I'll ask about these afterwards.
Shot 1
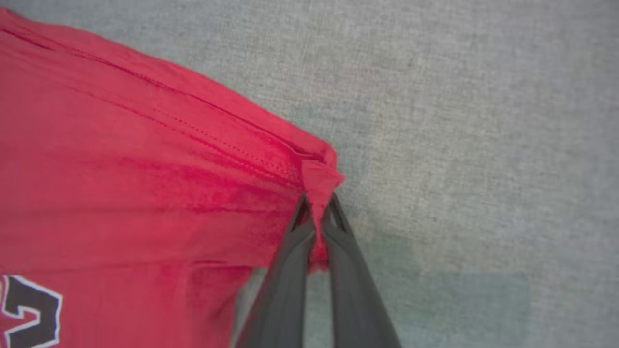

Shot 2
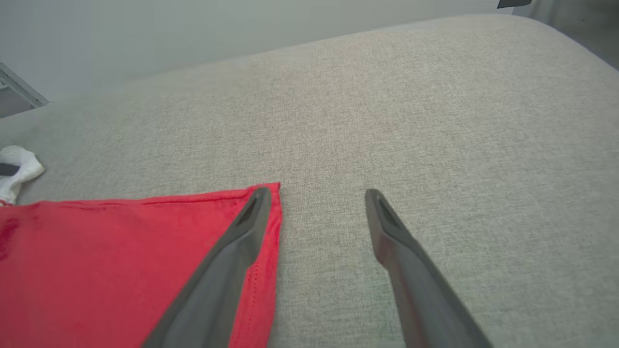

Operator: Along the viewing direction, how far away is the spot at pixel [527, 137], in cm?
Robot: 16.6 cm.
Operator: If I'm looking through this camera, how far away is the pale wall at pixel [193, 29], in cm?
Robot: 48.4 cm.
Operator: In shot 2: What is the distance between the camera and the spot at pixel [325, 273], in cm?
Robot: 13.4 cm.
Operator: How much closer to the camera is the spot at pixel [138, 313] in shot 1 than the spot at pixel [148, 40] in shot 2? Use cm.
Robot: 38.4 cm.
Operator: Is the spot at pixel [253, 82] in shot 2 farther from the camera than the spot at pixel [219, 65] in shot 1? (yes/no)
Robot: Yes.
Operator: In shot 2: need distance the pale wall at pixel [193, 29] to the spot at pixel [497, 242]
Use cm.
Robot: 59.8 cm.
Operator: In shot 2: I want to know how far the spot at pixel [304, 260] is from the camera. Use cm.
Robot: 14.0 cm.
